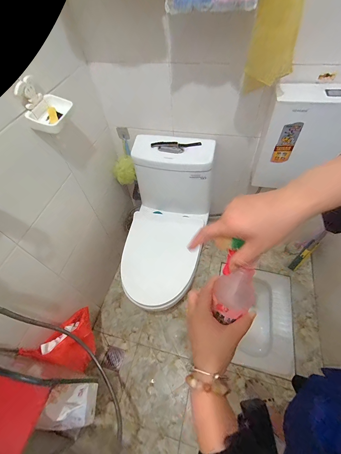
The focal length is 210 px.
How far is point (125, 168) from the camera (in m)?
1.039
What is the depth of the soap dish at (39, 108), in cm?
59.9
